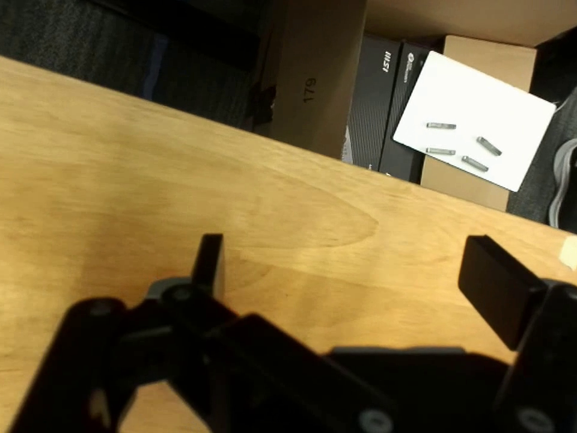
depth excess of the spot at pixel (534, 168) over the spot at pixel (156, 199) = 1432 mm
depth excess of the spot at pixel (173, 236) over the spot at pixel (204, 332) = 146 mm
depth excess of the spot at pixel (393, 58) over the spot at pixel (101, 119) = 1281 mm
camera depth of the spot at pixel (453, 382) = 88 mm
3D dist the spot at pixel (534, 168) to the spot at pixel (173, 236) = 1730 mm
